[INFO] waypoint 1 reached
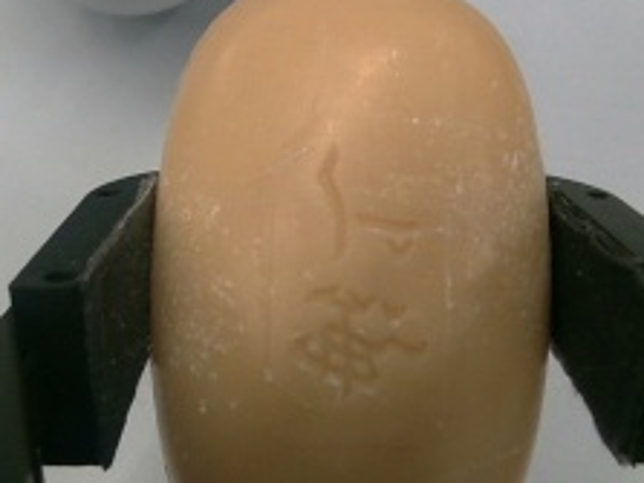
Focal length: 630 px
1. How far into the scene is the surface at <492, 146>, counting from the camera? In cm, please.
8.0 cm
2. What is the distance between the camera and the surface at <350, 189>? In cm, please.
7.4 cm
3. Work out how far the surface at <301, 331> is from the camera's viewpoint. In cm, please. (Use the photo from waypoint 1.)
7.4 cm
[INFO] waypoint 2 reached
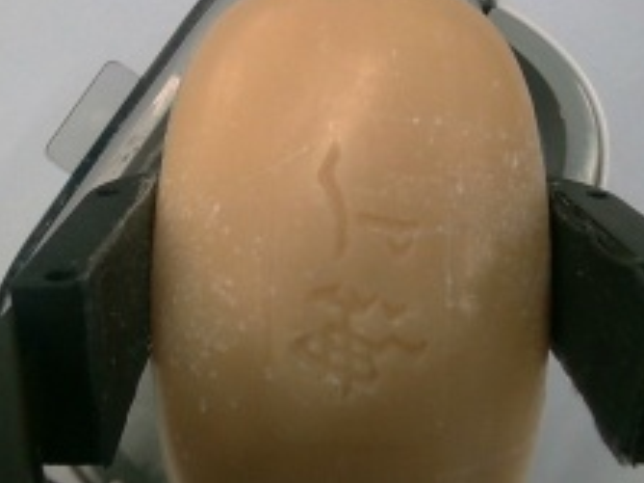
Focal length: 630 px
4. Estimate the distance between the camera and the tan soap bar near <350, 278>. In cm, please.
7.4 cm
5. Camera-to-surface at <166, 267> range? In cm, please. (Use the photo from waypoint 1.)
8.3 cm
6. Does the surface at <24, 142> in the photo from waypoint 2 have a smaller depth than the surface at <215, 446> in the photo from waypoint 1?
no
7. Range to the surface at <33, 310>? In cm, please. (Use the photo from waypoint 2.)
6.9 cm
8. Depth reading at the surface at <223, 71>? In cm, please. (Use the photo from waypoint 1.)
8.3 cm
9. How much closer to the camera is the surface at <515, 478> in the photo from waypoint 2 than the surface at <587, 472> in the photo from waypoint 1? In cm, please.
10.2 cm
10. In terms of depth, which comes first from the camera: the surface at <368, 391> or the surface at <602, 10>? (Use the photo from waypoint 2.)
the surface at <368, 391>
